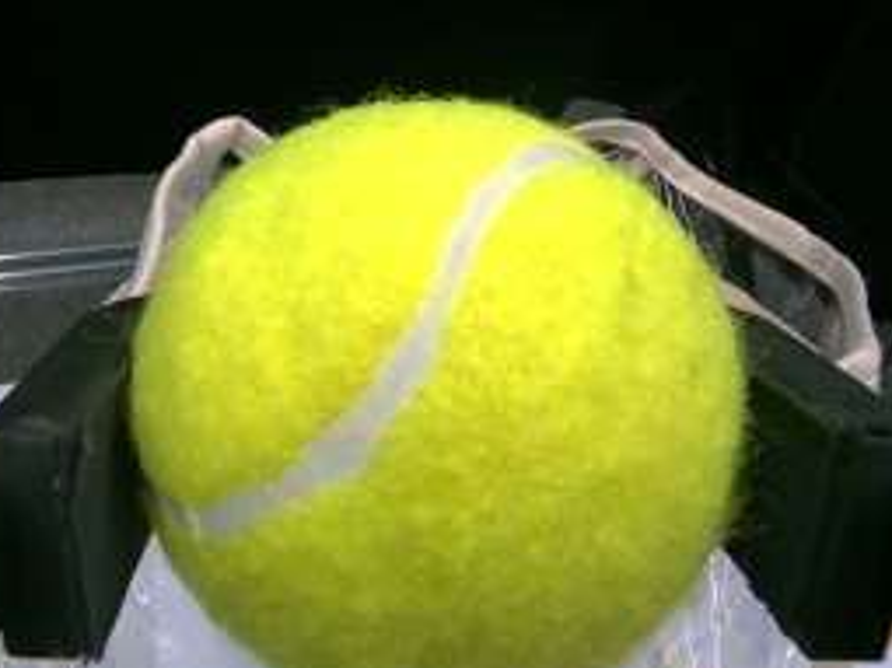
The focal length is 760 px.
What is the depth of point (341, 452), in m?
0.062
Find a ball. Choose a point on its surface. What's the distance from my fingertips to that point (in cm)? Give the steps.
Where the fingertips would meet: pixel (412, 344), depth: about 11.2 cm
Ball: pixel (435, 407), depth: about 6.0 cm
Forward = object depth - fingertip depth = 6.0 - 11.2 = -5.2 cm
Right of the fingertips: about -0.2 cm
Down from the fingertips: about 0.2 cm
Distance = sqrt(forward^2 + right^2 + down^2) = sqrt((-5.2)^2 + (-0.2)^2 + 0.2^2) = 5.2 cm
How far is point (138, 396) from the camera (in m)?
0.076
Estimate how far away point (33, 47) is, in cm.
117.5
